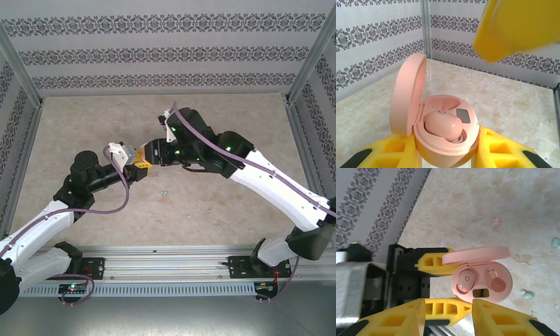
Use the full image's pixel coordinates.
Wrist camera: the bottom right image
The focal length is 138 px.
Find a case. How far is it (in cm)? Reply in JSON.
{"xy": [484, 292], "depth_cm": 12.9}
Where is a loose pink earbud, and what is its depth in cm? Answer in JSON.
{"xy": [496, 222], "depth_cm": 42.0}
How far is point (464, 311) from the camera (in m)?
0.132
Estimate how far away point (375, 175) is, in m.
0.549
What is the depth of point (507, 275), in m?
0.126
